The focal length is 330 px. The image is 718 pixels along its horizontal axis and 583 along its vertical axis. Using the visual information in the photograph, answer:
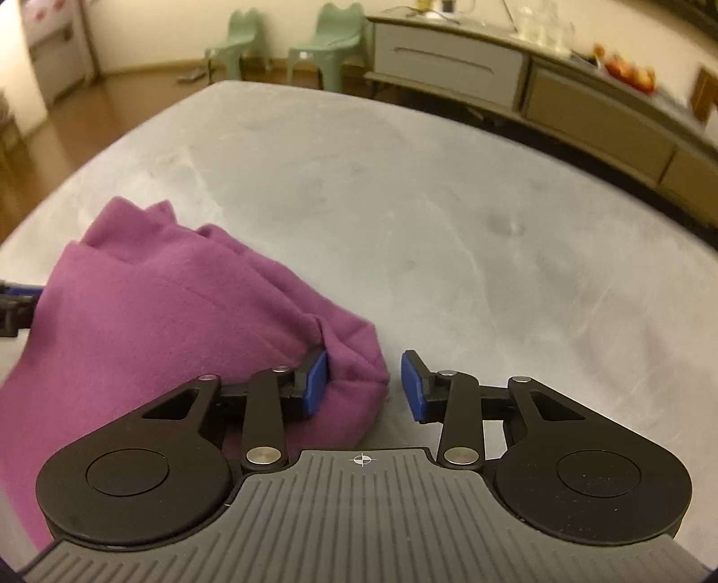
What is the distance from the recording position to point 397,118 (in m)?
0.26

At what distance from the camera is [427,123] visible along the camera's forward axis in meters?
0.26

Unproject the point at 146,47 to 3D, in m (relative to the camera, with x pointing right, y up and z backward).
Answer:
(-1.827, 2.040, -1.796)

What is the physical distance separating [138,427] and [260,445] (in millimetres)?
31

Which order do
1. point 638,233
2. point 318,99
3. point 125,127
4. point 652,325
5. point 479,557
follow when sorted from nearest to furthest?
point 479,557 < point 652,325 < point 638,233 < point 318,99 < point 125,127

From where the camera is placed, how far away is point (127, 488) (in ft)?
0.14

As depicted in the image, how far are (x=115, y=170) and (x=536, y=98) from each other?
3.605 feet

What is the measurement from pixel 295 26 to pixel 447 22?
89.3 cm

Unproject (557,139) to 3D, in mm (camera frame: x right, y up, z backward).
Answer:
(626, 498, -889)

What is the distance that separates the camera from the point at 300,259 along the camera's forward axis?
0.16 m

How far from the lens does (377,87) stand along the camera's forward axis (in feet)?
3.85

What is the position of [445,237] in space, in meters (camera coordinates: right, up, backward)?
(0.042, 0.029, -0.172)

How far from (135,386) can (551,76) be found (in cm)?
116.0

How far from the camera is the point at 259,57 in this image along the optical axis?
61.70 inches

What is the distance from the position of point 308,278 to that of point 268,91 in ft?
0.93

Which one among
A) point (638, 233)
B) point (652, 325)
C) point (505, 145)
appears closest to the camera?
point (652, 325)

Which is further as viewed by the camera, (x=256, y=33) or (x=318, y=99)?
(x=256, y=33)

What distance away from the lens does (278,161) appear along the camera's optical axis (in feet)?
0.72

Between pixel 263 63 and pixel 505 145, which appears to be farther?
pixel 263 63

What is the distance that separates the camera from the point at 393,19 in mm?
895

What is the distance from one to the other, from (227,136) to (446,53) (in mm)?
1009

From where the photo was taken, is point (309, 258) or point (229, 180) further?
point (229, 180)

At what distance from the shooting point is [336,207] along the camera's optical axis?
0.613ft
